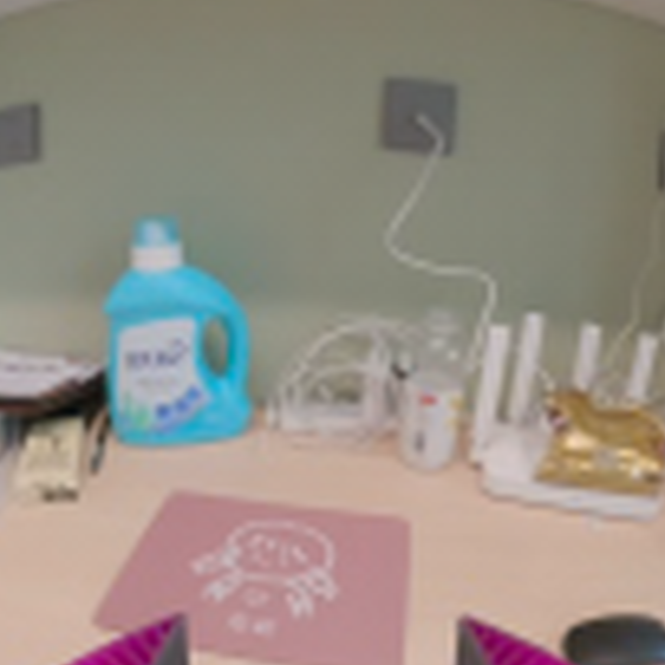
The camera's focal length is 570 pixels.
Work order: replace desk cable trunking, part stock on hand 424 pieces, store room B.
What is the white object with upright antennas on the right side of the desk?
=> It looks like a Wi-Fi router.
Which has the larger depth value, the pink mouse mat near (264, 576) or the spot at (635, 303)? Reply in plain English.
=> That would be the spot at (635, 303).
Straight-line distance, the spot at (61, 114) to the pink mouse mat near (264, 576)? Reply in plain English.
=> Close to 25.9 inches.
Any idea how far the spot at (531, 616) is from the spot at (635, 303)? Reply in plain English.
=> Close to 18.8 inches.
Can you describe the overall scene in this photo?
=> A light wooden desk stands against a plain green-grey wall with grey outlet plates on it. Various household items, cables and electronics are lined up toward the back of the desk, with a flat mat nearer the front. The tips of a gripper show at the bottom edge.
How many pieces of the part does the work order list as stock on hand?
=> 424 pieces
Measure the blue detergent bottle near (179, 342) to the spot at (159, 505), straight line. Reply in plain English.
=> That's roughly 7.5 inches.
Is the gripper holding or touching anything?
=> No, the gripper is open and isn't holding or touching anything.
